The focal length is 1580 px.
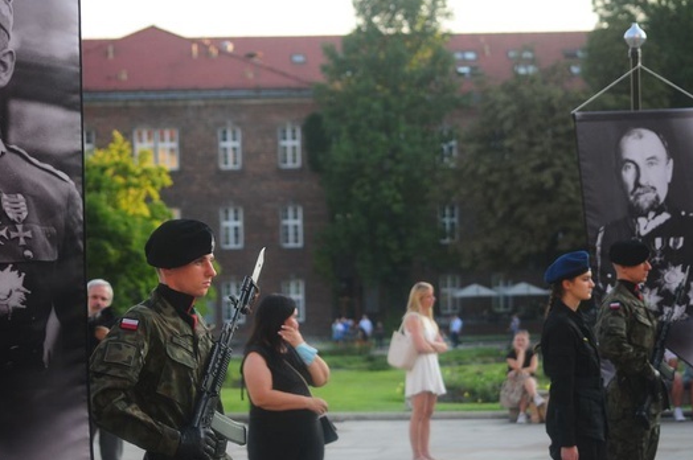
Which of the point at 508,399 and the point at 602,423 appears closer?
the point at 602,423

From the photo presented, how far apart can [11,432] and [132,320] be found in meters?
1.05

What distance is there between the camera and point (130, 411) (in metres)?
5.54

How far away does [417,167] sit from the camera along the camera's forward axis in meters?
74.7

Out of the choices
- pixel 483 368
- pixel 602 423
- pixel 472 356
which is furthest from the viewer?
pixel 472 356

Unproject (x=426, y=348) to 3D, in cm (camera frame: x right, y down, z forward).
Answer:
(90, 133, 1773)

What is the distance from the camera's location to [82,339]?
4890 mm

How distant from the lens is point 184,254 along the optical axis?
5.91 meters

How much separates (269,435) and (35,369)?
14.1 feet

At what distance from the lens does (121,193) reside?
5764 centimetres

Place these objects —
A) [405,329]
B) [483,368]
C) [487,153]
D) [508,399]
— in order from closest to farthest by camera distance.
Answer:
[405,329]
[508,399]
[483,368]
[487,153]

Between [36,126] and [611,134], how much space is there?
712cm

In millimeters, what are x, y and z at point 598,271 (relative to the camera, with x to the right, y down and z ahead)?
(1743, 288, 10949)

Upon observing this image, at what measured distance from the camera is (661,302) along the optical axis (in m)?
11.2

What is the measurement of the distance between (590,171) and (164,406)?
613cm

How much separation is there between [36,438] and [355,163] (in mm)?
70149

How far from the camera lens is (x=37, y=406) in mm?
4785

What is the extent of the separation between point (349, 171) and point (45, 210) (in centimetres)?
7071

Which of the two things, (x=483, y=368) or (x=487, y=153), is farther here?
(x=487, y=153)

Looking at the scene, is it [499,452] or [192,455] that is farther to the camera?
[499,452]

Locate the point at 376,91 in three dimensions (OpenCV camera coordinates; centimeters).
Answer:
(139, -646, 7401)

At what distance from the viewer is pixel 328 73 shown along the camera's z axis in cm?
7563

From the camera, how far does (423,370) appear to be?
1759cm
